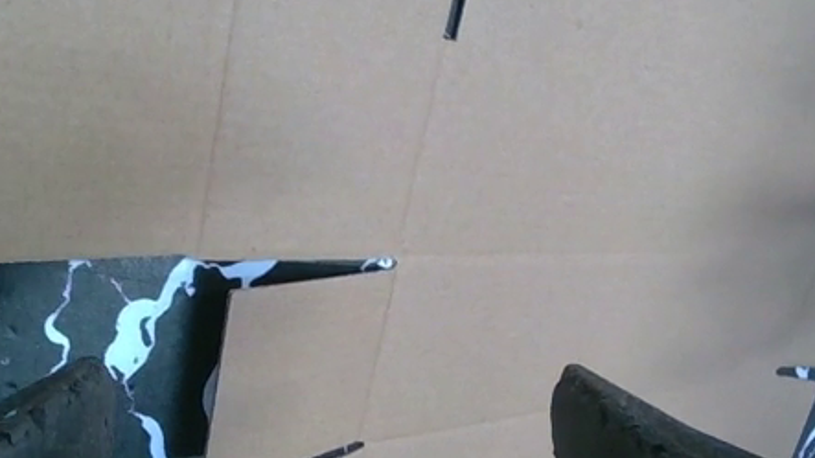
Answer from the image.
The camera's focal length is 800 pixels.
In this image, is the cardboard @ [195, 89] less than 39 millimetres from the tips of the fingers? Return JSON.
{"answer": false}
